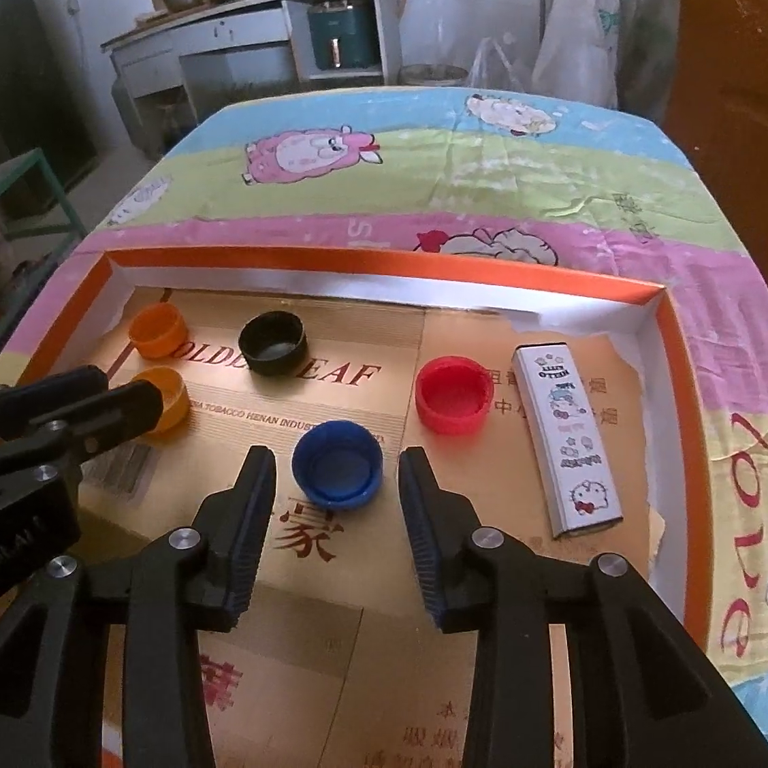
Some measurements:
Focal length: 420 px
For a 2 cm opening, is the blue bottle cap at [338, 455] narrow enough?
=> no
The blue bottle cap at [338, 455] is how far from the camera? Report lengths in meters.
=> 0.144
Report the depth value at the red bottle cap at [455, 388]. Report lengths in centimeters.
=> 15.9
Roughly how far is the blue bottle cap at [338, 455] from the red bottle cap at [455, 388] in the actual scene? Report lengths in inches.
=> 2.1
